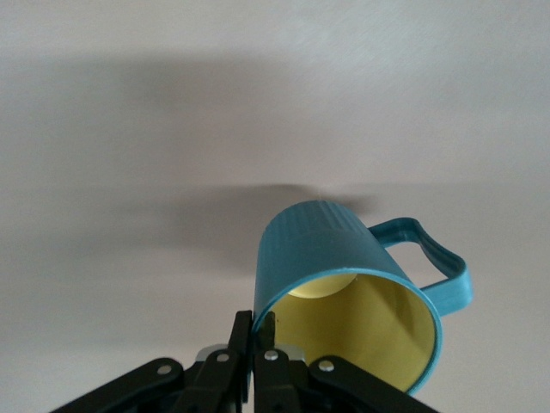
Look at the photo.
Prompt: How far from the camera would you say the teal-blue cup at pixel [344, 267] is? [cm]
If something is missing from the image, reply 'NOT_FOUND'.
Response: About 13.6 cm.

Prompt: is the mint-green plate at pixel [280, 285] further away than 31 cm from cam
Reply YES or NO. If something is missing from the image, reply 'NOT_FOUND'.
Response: NOT_FOUND

